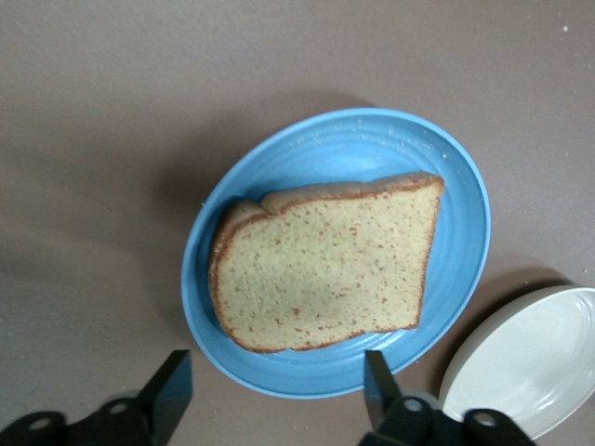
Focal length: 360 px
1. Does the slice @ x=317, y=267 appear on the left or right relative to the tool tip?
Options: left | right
right
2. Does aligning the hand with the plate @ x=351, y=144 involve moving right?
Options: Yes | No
Yes
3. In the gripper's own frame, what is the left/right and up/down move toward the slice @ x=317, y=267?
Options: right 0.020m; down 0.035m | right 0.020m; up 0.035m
right 0.020m; up 0.035m
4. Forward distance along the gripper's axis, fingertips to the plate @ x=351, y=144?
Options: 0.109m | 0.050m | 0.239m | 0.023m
0.050m
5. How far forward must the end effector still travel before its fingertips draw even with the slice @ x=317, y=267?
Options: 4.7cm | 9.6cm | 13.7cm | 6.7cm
4.7cm
